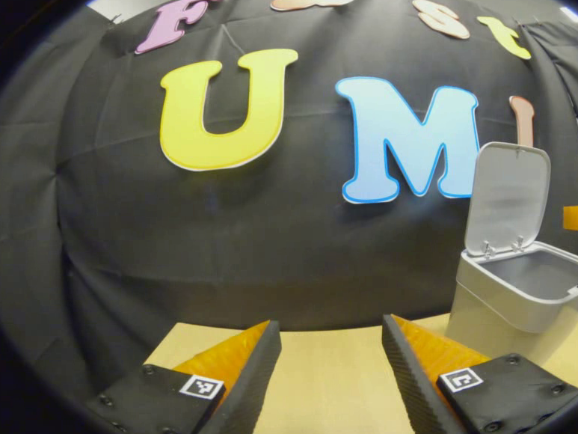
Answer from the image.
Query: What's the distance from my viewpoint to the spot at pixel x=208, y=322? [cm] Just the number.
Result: 57
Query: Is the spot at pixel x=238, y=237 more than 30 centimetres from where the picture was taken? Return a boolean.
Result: true
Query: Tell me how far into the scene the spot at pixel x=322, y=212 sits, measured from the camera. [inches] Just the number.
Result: 19
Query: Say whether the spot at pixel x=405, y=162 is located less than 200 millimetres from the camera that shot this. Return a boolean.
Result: false
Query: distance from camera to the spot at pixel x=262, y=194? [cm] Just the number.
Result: 48
